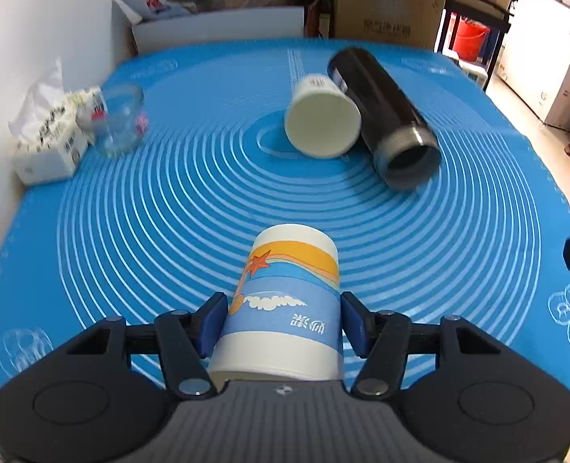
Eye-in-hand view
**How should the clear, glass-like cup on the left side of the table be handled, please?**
Please grip it gently and keep it steady, as it may be fragile.

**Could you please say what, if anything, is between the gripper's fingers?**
A paper cup with a beach-like print, apparently upside down, is between the gripper's black fingers.

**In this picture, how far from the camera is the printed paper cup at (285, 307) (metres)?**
0.112 m or so.

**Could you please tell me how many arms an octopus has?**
An octopus has eight arms.

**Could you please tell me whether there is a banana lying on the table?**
No, there is no banana on the table.

